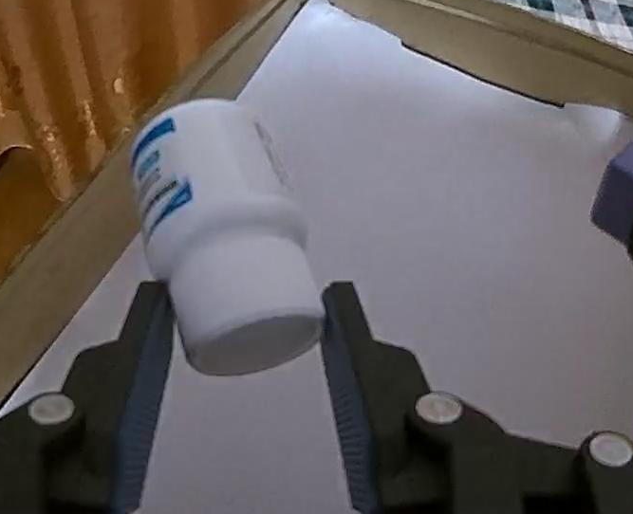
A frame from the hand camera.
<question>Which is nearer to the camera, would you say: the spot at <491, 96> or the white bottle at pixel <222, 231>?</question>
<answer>the white bottle at pixel <222, 231></answer>
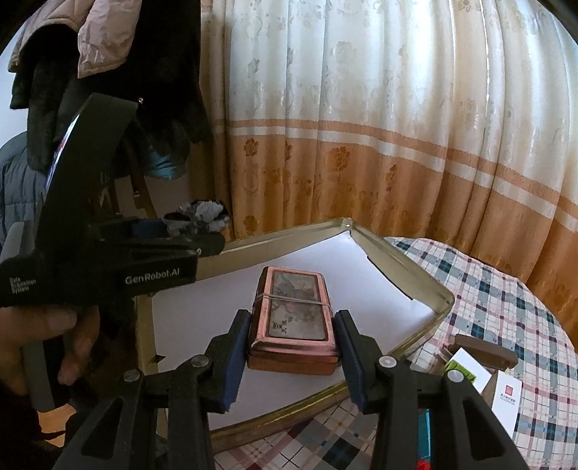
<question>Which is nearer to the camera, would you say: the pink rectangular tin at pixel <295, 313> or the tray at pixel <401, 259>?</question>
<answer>the pink rectangular tin</answer>
